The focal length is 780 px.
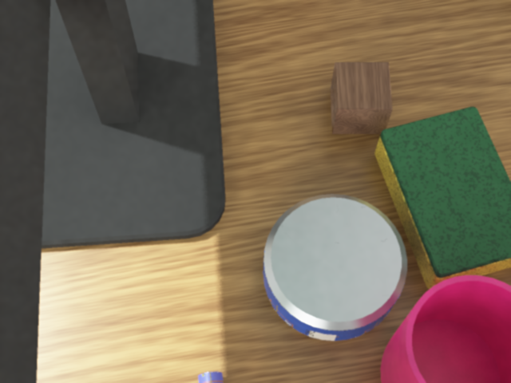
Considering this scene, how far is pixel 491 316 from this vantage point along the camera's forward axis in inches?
17.38

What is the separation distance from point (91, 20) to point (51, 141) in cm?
12.5

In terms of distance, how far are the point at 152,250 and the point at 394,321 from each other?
0.16 meters

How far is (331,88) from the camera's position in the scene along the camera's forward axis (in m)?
0.54

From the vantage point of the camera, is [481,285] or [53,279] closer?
[481,285]

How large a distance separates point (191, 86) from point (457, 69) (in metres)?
0.19

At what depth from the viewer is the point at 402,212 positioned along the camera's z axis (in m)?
0.50

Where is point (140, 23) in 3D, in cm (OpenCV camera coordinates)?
(-8.2, -11.9, 55.7)

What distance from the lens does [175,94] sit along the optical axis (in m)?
0.53

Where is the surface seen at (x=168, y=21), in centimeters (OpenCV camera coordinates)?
(-6.2, -12.1, 55.7)

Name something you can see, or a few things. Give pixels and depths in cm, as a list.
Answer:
- cube [360, 97]: 50.4 cm

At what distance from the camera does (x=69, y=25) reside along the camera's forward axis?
423mm

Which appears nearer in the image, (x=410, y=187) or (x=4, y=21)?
(x=4, y=21)

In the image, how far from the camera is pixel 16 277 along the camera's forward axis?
11.90 inches

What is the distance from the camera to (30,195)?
332 millimetres

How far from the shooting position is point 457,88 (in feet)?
1.80

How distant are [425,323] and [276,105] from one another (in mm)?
178

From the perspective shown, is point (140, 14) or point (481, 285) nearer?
point (481, 285)
